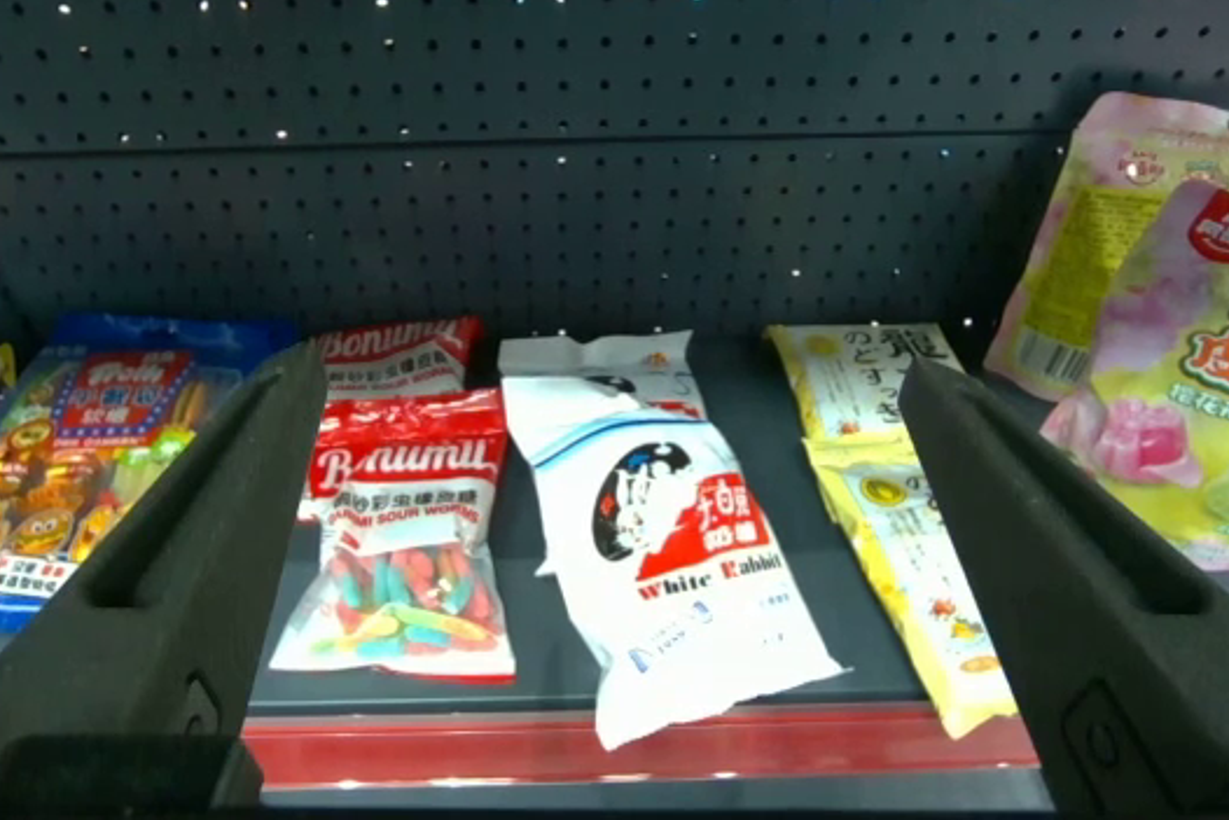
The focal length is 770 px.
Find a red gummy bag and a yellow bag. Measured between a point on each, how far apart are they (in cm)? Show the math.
Red gummy bag: pixel (400, 540), depth ≈ 43.4 cm
Yellow bag: pixel (903, 517), depth ≈ 45.4 cm
Offset in the image plane ≈ 29.5 cm
Depth offset = 45.4 − 43.4 = 2.0 cm
Straight-line distance = √(offset in the image plane² + depth offset²) = √(29.5² + 2.0²) = 29.6 cm
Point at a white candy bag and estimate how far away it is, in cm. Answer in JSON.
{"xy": [681, 540], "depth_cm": 41.4}
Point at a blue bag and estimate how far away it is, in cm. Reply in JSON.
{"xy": [50, 456], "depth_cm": 46.3}
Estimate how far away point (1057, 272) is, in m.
0.509
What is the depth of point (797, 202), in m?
0.514
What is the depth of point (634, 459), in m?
0.426
